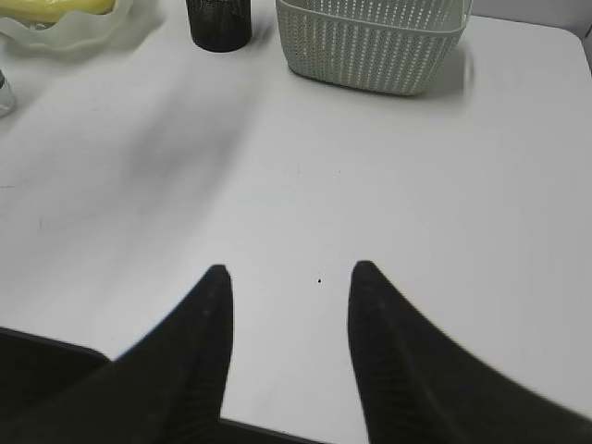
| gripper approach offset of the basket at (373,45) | 37.9 centimetres |
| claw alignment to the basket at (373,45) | right: 8.7 centimetres / up: 2.9 centimetres |
